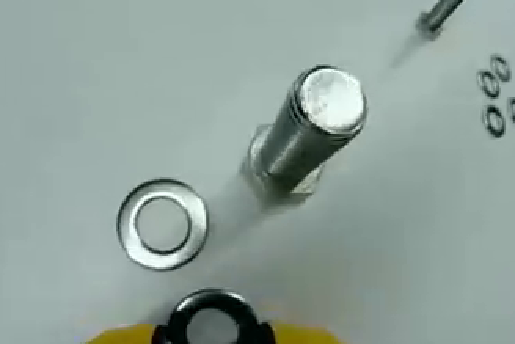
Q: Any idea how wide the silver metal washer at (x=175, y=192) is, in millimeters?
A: 36 millimeters, roughly.
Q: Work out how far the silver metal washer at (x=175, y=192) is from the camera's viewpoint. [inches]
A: Its depth is about 5 inches.
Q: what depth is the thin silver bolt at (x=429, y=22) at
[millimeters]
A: I'd say 143 millimeters.
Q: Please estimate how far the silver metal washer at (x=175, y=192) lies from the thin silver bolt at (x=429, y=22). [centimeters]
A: Straight line: 17 centimeters.
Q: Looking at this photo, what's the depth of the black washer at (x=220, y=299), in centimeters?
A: Estimated at 13 centimeters.
